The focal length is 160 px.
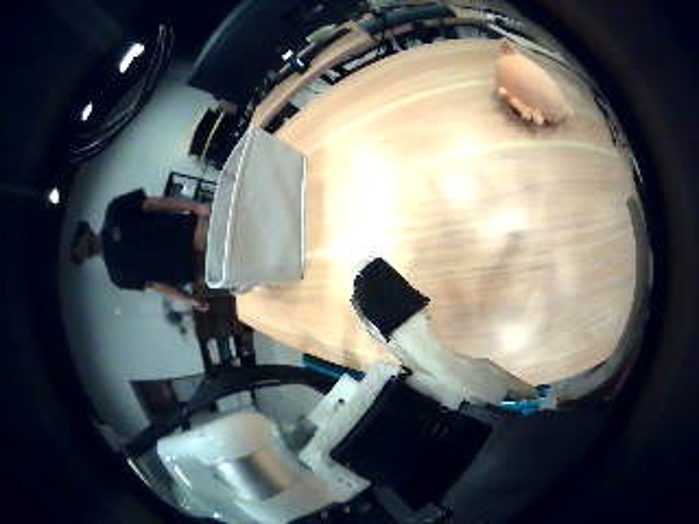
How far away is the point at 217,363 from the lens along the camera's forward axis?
1561mm

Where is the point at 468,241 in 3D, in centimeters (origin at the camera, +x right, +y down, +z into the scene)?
(14.6, -1.9, 17.4)

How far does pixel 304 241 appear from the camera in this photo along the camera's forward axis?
34.7 centimetres

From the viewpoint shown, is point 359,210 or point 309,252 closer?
point 359,210

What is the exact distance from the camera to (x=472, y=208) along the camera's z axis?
17.1cm

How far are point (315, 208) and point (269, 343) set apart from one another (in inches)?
84.29

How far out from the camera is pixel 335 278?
291 mm

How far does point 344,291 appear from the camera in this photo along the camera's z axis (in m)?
0.28

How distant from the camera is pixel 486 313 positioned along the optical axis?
0.504 ft

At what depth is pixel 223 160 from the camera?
203.4 cm

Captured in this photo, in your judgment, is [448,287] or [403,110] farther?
[403,110]

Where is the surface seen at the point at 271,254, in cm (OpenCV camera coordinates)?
(-14.1, -0.5, 28.2)

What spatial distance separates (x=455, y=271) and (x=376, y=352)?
0.545ft

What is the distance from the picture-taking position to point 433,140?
0.658ft

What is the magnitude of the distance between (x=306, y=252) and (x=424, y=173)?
0.26m

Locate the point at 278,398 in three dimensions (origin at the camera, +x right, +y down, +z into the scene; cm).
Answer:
(-96.9, 193.5, 167.3)

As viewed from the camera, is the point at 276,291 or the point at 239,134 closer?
the point at 276,291

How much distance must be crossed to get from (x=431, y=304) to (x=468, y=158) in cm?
20.8

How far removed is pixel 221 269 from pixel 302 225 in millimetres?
267

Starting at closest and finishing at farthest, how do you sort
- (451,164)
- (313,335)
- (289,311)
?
(451,164)
(313,335)
(289,311)

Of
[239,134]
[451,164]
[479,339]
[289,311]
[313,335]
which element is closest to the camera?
[479,339]

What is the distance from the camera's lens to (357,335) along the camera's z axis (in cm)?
25.6

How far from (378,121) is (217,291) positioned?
7.273 feet
